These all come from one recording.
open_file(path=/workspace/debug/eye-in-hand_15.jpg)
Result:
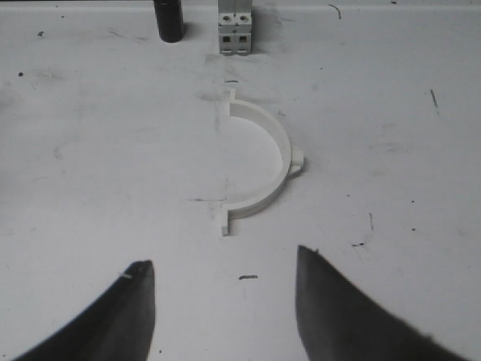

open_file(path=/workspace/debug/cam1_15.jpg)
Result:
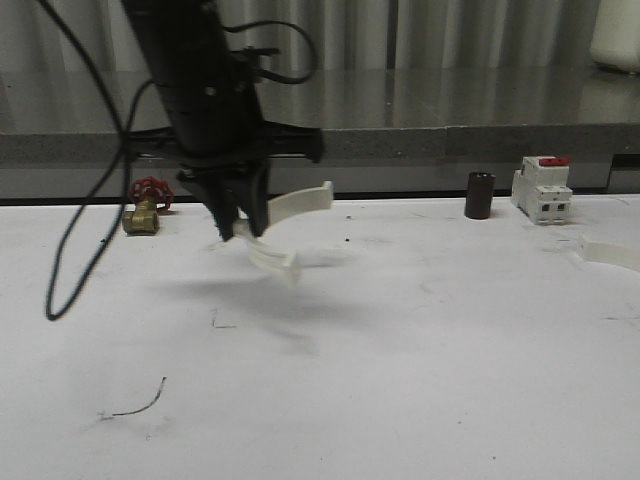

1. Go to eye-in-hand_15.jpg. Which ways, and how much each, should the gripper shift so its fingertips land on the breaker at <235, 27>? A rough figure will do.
Right: 10 mm / up: 72 mm / forward: 350 mm.
